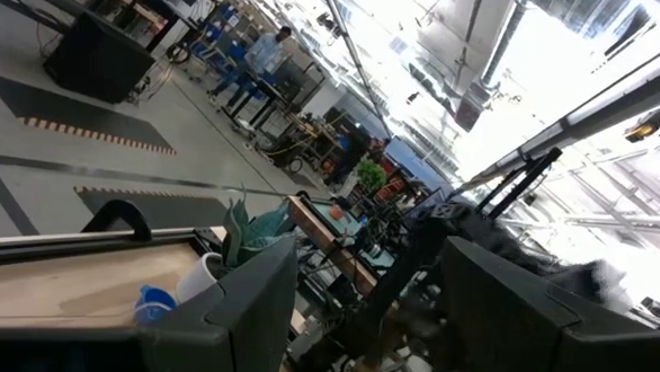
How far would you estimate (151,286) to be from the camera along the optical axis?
1.817ft

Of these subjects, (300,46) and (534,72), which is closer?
(534,72)

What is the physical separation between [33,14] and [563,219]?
18.776 ft

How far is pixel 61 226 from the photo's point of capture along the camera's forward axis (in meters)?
1.790

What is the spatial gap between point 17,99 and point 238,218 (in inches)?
102.90

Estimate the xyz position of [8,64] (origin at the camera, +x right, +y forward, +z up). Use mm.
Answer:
(-2241, 2609, 844)

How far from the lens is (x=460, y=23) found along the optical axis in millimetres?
3669

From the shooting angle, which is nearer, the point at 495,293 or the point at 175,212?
the point at 495,293

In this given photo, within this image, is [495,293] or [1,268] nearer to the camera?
[495,293]

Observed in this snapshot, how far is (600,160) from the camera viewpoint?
3.239 meters

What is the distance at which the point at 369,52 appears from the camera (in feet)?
16.959

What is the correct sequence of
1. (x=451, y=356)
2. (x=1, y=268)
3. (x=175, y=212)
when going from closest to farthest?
(x=451, y=356), (x=1, y=268), (x=175, y=212)

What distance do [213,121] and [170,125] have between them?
4.219 feet

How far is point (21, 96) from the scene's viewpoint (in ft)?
7.976

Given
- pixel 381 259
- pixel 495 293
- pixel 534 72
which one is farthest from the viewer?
pixel 534 72

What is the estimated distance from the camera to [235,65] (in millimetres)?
5366

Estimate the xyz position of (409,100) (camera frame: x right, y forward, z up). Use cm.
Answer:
(113.3, 518.3, 120.9)

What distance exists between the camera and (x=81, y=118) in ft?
9.038

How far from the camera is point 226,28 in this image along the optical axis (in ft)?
17.245

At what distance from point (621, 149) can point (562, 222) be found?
1712mm

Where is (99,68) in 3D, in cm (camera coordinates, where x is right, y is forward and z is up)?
(-187.4, 302.1, 95.8)

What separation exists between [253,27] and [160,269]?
206.80 inches

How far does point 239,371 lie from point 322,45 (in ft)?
18.342
